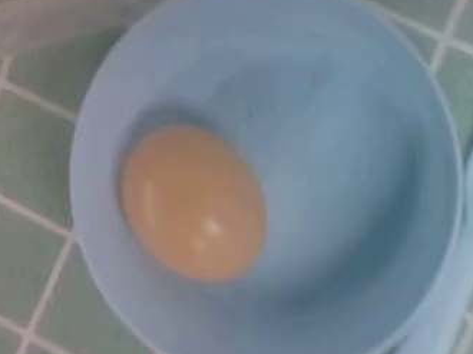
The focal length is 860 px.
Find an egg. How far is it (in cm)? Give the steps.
Pixel: (194, 201)
Edges: (146, 137), (243, 272)
Size in the image = √((243 − 146)² + (272 − 137)²) = 166 px
Physical size ≈ 5.4 cm
Depth = focal length × physical size ÷ size in the image = 860 × 5.4 ÷ 166 = 28.0 cm
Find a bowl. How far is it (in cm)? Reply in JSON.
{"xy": [349, 101], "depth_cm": 29.6}
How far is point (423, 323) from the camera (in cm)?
28.6
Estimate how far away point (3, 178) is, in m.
0.322
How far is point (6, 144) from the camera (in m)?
0.322
